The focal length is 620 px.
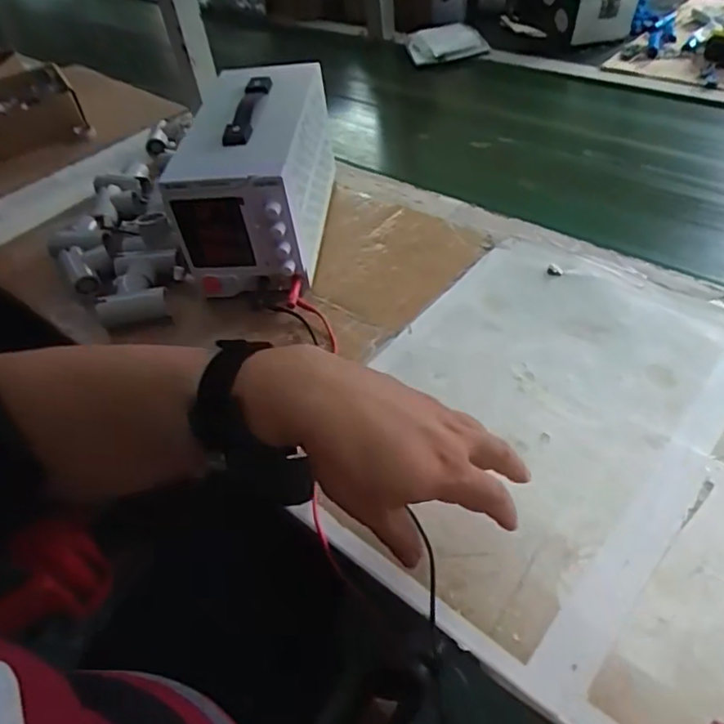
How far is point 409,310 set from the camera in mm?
659

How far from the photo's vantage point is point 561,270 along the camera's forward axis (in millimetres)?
667

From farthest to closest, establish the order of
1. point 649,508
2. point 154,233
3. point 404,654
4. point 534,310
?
point 404,654
point 154,233
point 534,310
point 649,508

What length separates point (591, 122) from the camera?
3.026ft

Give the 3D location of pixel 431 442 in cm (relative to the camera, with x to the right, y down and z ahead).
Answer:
(4.1, 4.7, 36.7)

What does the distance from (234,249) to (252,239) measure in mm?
30

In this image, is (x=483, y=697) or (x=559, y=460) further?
(x=483, y=697)

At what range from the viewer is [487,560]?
456mm

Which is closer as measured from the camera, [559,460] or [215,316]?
[559,460]

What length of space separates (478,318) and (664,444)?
21.4 centimetres

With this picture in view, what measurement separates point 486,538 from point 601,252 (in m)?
0.381

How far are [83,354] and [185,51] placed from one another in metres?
0.717

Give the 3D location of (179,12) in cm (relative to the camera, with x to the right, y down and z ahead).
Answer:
(-25.8, -49.4, 88.0)

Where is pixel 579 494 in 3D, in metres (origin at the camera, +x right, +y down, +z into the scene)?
(0.169, 0.103, 0.483)

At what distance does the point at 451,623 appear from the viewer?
42.4cm

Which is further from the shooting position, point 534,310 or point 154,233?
point 154,233

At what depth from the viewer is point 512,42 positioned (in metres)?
1.154

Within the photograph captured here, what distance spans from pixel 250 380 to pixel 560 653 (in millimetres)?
265

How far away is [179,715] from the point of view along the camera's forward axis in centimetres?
36.9

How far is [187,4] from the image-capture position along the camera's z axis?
0.865m

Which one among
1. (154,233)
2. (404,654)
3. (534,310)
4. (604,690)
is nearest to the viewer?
(604,690)

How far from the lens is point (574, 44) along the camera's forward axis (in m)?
1.134

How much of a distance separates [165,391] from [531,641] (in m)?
0.286
